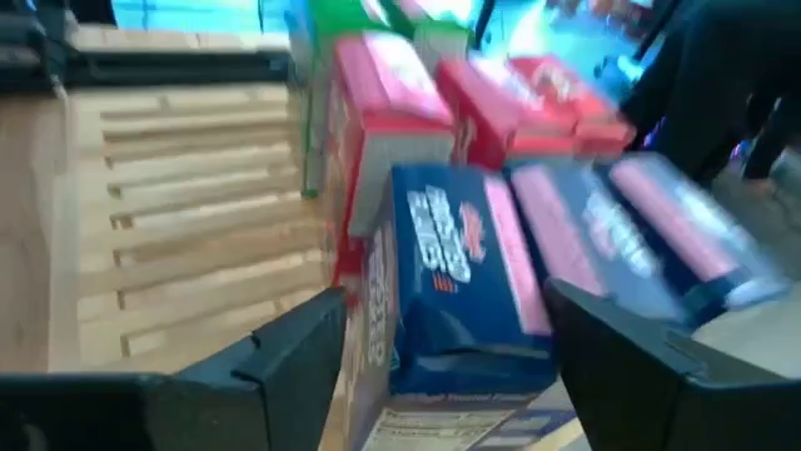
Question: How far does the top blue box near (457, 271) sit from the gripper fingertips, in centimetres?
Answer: 0.8 cm

